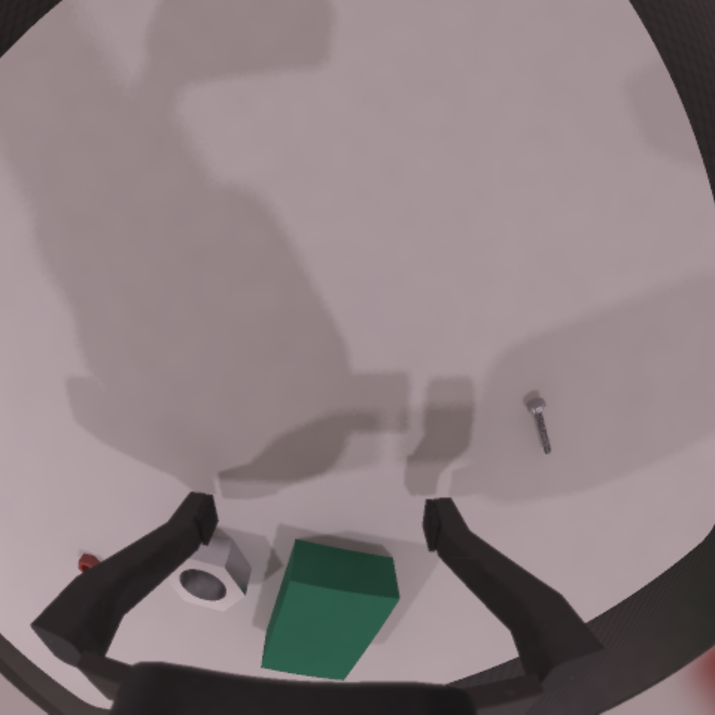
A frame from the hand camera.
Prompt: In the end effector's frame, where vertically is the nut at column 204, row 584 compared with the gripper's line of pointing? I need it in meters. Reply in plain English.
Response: I'd say 0.049 m down.

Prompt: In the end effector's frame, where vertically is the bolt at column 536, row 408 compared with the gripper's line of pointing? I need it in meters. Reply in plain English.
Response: I'd say 0.036 m up.

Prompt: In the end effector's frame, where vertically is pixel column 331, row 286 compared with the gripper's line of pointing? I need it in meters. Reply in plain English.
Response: I'd say 0.076 m up.

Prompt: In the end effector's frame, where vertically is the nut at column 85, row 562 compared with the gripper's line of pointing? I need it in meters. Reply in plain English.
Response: I'd say 0.052 m down.

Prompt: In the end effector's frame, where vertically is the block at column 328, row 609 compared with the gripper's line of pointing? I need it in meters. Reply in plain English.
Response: I'd say 0.042 m down.

